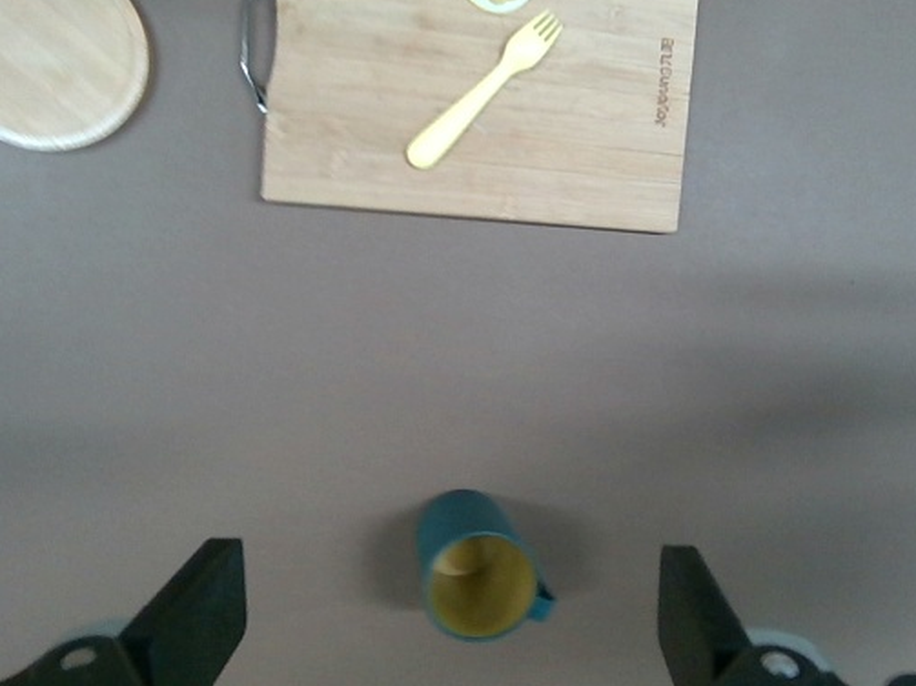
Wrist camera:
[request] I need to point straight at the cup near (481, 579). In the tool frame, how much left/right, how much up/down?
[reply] 0.3 centimeters to the left / 18.6 centimeters down
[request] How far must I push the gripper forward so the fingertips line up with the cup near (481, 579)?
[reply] 39.0 centimeters
